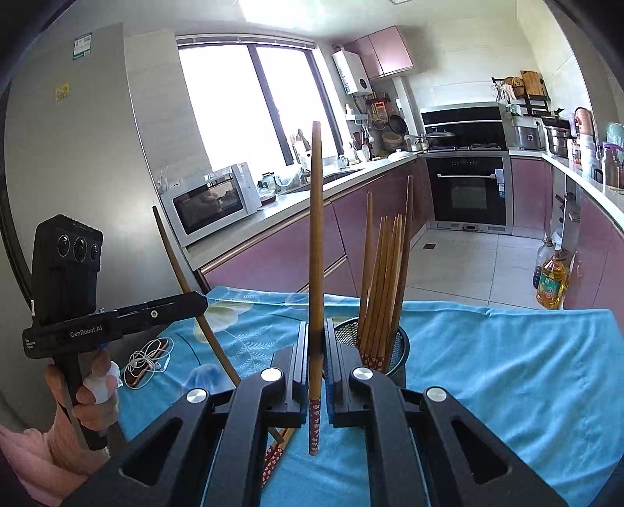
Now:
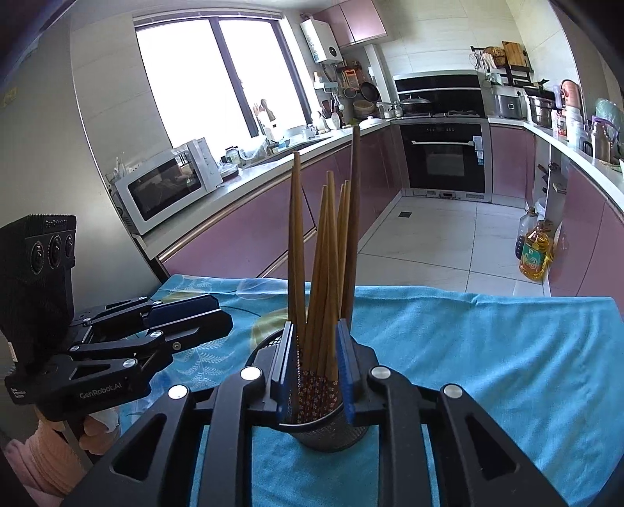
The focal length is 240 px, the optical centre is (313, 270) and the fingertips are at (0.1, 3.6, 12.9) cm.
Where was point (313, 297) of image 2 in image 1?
[372, 299]
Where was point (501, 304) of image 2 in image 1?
[510, 315]
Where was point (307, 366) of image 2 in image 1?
[364, 352]
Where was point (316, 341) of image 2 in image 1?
[371, 335]
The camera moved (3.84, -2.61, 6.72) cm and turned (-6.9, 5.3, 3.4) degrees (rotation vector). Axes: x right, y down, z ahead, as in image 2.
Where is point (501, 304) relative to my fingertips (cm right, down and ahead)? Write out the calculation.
In image 1: (510, 315)
Lens distortion: too large to triangulate
Estimated depth ≈ 23.0 cm
Right of the camera ≈ 23.6 cm
Down from the camera ≈ 4.3 cm
From the fingertips = (right, down, depth) - fingertips = (23.6, 4.3, 23.0) - (0.1, 3.6, 12.9) = (23.5, 0.7, 10.1) cm
Between the fingers? no
